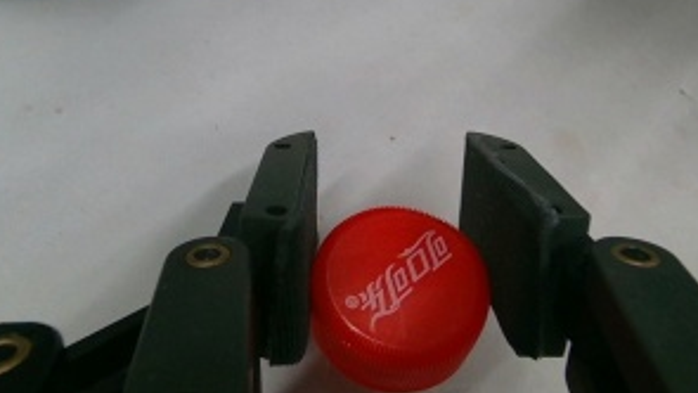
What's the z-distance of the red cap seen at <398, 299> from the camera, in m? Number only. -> 0.084
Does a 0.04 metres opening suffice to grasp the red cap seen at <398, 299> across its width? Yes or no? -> yes
